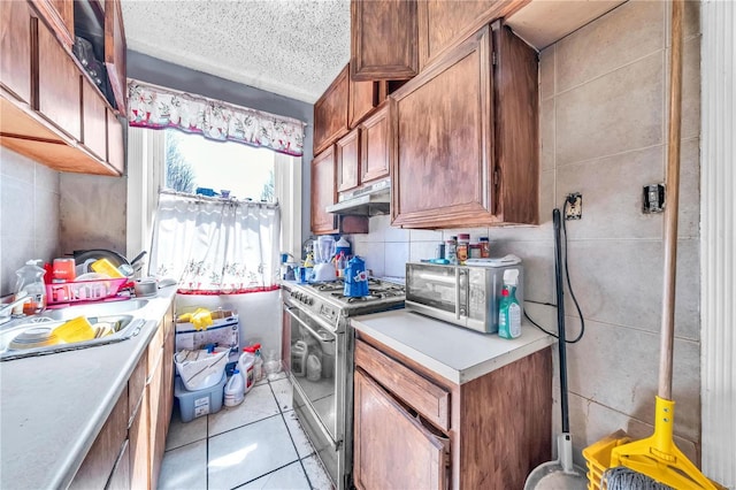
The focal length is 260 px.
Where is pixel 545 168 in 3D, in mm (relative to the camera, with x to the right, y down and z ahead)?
(730, -314, 1078)

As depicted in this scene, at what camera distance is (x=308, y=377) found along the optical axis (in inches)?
61.6

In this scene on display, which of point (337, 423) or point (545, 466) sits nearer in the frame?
point (545, 466)

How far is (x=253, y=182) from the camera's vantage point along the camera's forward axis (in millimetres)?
2391

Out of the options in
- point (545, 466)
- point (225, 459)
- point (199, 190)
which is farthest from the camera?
point (199, 190)

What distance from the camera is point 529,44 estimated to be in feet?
3.47

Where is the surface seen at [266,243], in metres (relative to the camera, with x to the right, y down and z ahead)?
(-0.92, -0.02, 2.38)

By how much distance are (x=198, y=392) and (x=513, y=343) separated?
6.23 feet

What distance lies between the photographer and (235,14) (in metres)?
1.59

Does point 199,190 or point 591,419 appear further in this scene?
point 199,190

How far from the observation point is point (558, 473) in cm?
93

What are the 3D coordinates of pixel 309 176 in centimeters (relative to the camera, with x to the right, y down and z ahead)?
(-57, -67, 257)

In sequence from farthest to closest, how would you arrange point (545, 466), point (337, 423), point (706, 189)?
point (337, 423) → point (545, 466) → point (706, 189)

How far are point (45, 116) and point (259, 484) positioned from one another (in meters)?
1.81

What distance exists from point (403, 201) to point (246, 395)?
6.10 ft

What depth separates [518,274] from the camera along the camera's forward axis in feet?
3.22

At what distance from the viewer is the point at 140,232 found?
1.92m

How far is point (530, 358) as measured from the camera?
0.97 m

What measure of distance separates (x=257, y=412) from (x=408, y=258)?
149cm

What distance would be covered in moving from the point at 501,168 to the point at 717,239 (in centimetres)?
58

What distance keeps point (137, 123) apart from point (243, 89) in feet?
2.78

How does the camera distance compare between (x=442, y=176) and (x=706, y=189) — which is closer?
(x=706, y=189)

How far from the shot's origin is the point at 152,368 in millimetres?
1027
